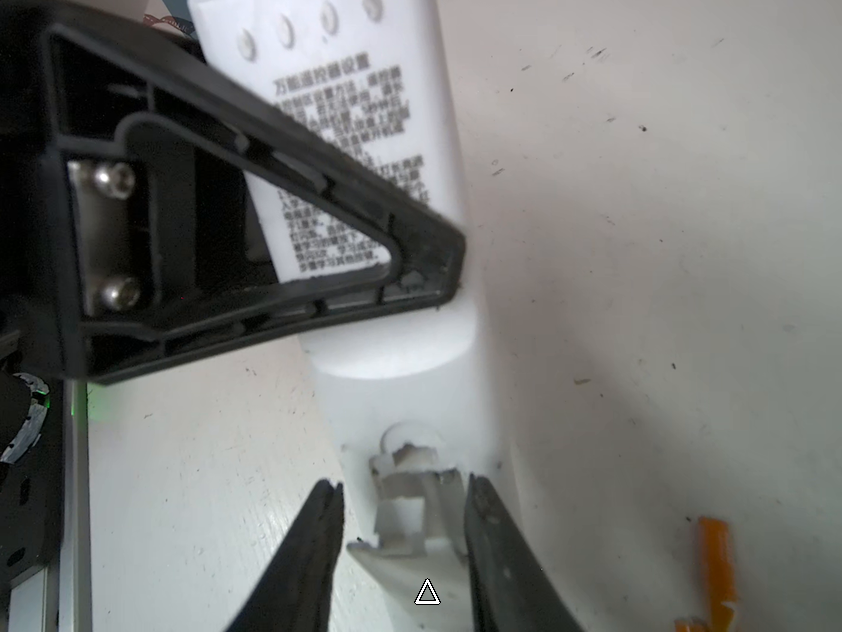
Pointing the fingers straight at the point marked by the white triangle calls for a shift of 0.01 m right and 0.03 m down.
